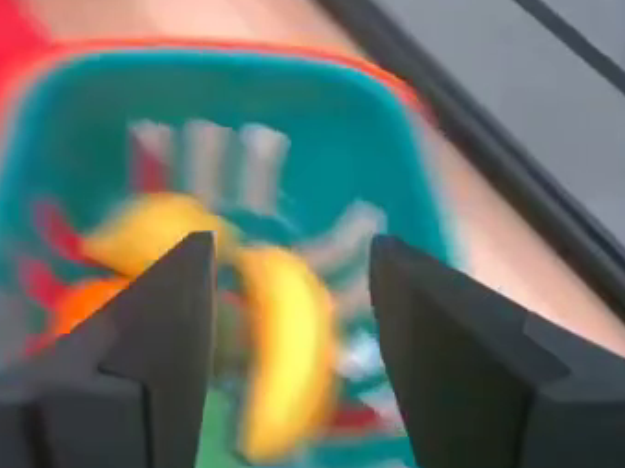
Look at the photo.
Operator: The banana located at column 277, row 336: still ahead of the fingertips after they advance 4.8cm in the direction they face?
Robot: Yes.
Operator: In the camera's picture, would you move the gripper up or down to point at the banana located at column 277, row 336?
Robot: down
